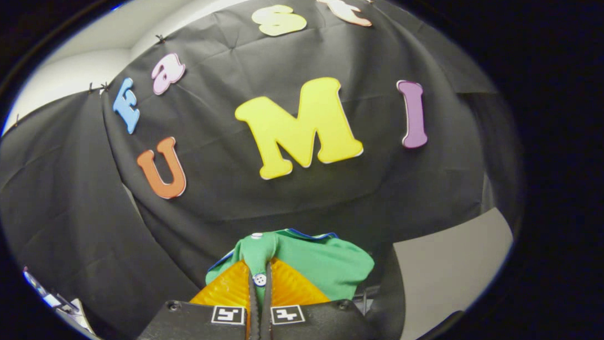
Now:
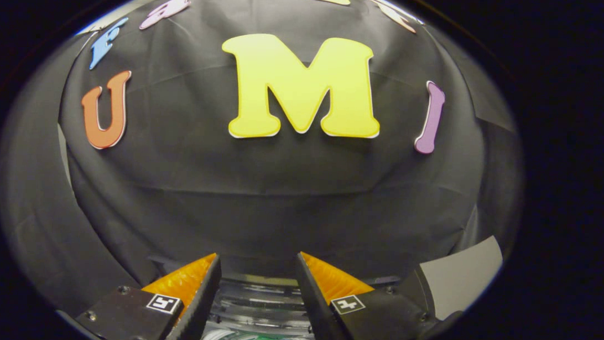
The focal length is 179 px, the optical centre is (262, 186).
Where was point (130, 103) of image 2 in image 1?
[184, 163]
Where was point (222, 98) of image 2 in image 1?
[249, 153]
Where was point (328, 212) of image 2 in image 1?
[346, 214]
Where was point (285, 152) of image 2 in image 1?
[301, 180]
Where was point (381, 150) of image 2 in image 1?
[372, 160]
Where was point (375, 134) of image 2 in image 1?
[361, 151]
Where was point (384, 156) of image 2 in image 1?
[377, 163]
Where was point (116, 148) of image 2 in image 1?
[182, 196]
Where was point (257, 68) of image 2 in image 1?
[265, 129]
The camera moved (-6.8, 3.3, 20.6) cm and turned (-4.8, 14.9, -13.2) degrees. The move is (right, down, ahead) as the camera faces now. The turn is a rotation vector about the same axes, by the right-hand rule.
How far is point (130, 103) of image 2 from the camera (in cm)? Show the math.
Match in image 1: (184, 163)
Lens distortion: too large to triangulate
Estimated depth ≈ 35.5 cm
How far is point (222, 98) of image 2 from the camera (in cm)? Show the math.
Match in image 1: (249, 153)
Lens distortion: too large to triangulate
Estimated depth ≈ 34.9 cm
